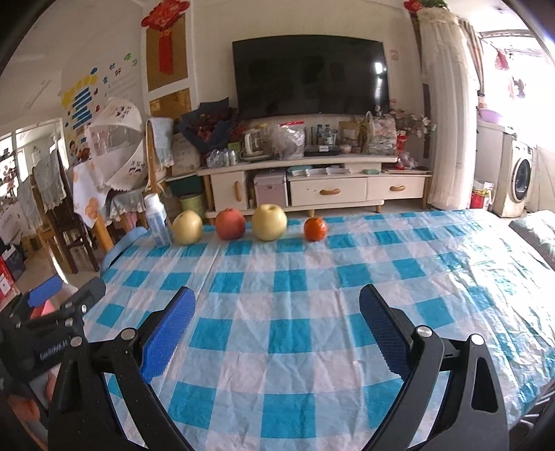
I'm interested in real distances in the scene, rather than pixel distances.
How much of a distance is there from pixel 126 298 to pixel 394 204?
72.26 inches

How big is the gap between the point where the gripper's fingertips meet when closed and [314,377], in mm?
159

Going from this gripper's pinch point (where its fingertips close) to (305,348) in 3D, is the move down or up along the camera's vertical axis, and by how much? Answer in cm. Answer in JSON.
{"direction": "down", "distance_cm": 11.5}

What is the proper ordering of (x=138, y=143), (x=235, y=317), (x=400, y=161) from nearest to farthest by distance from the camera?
(x=235, y=317), (x=138, y=143), (x=400, y=161)

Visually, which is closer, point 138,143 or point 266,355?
point 266,355

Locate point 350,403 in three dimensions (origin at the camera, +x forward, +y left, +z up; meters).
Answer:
(0.165, -0.078, -0.189)

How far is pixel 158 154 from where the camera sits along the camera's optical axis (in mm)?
1257

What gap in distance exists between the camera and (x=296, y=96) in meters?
1.398

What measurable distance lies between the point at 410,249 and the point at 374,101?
1.546 metres

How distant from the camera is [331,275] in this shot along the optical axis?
14.31 inches

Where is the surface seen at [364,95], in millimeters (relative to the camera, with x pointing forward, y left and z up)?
(1363, -681, 1068)

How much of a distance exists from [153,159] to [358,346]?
1.534 meters

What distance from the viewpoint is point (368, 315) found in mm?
98

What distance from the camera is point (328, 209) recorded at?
5.272 ft

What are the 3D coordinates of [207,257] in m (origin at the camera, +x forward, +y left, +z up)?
(0.446, 0.155, -0.061)

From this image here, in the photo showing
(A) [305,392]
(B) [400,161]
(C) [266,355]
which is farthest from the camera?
(B) [400,161]

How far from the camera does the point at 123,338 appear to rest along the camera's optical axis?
60 millimetres

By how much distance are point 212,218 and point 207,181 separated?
11.80 inches

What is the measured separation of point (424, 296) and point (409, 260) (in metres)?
0.101

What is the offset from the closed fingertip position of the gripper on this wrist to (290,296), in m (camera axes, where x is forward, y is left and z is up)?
(0.201, -0.017, -0.070)

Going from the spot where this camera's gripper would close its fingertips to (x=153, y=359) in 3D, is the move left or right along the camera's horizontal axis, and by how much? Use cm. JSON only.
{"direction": "left", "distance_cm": 5.1}

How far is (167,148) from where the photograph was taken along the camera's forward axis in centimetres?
136.9

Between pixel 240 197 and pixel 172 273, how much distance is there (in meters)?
1.146

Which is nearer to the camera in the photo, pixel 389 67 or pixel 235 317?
pixel 235 317

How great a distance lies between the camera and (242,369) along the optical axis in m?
0.220

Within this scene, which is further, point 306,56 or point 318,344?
point 306,56

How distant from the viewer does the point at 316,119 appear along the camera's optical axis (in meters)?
1.504
